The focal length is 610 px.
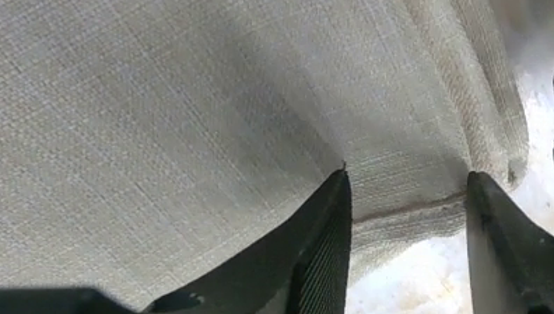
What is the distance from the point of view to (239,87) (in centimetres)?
13.8

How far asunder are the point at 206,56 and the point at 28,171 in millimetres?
44

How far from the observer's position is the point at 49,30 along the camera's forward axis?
12.6 cm

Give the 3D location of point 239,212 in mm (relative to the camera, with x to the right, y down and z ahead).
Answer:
(-8, 13, 154)

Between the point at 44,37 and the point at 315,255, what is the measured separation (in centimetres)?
6.9

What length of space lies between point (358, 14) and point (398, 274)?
86 mm

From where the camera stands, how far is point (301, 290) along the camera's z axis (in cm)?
8.1

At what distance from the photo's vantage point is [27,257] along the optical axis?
152 mm

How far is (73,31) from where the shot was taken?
0.127 meters

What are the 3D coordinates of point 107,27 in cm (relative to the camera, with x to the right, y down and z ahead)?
(-3.3, -2.6, 12.7)

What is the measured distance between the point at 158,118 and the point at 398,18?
0.057 meters

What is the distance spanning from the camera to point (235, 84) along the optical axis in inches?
5.42

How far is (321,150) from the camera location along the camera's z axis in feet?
0.486

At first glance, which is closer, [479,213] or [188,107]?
[479,213]

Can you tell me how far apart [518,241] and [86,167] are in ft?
0.307

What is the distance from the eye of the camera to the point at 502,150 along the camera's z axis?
0.156m

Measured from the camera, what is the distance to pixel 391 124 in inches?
5.75

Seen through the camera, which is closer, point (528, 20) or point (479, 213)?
point (479, 213)

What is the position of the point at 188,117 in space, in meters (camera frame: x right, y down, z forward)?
(-0.019, -0.009, 0.140)
